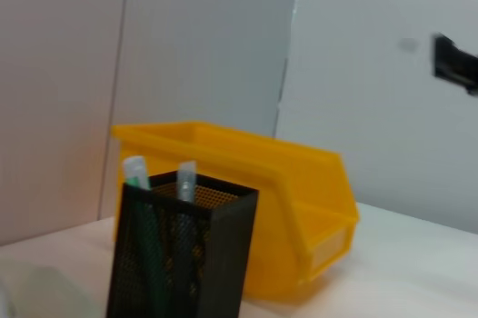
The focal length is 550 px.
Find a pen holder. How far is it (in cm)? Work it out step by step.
Pixel: (180, 260)
Edge pixels: (115, 255), (244, 276)
Size in the image = sqrt((244 - 115)^2 + (276 - 255)^2) = 131 px
True size: about 9.5 cm
Distance = focal length * true size / size in the image = 550 * 9.5 / 131 = 39.9 cm
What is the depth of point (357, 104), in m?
0.930
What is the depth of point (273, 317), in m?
0.458
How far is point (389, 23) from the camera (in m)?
0.897
